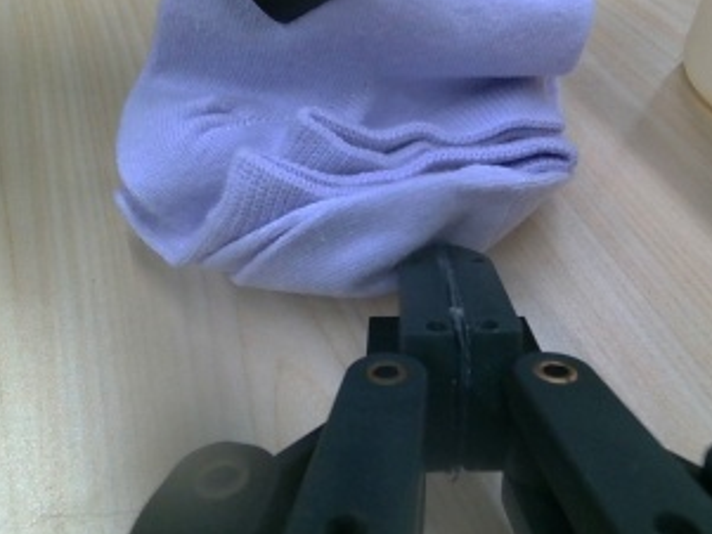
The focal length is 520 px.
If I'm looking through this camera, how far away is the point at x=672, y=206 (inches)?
4.7 inches, roughly.
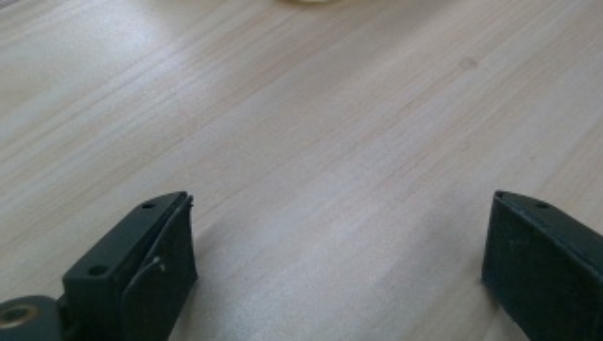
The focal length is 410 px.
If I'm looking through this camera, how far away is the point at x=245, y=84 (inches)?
5.5 inches, roughly.
